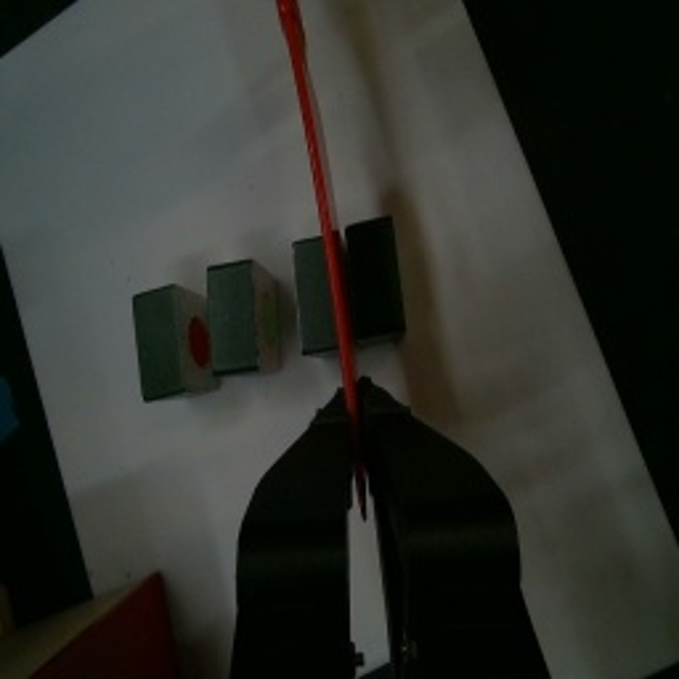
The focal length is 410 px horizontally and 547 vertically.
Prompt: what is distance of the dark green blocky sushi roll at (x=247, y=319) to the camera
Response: About 0.164 m from the camera.

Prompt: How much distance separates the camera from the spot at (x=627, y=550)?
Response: It's 0.162 m away.

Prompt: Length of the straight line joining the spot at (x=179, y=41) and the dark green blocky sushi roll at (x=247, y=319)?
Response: About 0.135 m.

